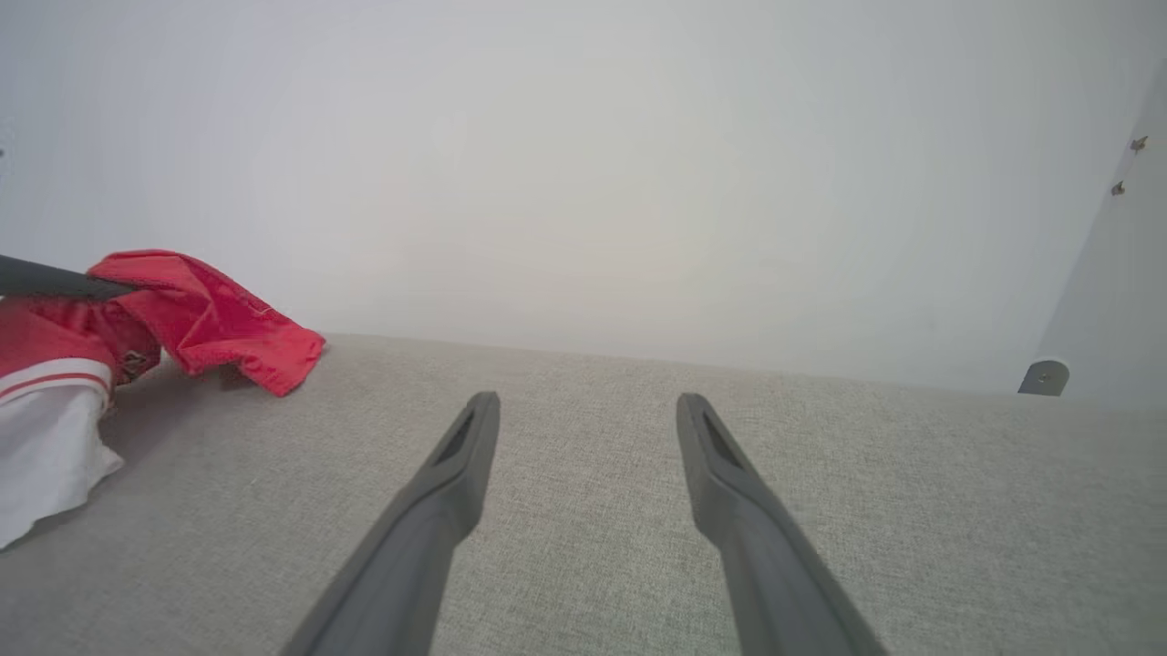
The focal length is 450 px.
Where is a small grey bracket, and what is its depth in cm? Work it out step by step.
Pixel: (1045, 374)
Edge pixels: (1024, 375), (1069, 379)
Size in the image = √((1069 − 1024)² + (379 − 375)²) = 45 px
Actual size ≈ 4.0 cm
Distance = focal length × actual size / size in the image = 450 × 4.0 / 45 = 40.0 cm
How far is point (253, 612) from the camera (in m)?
0.182
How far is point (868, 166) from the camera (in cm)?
37.6
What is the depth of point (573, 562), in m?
0.188
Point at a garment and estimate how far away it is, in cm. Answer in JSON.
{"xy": [211, 319], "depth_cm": 33.7}
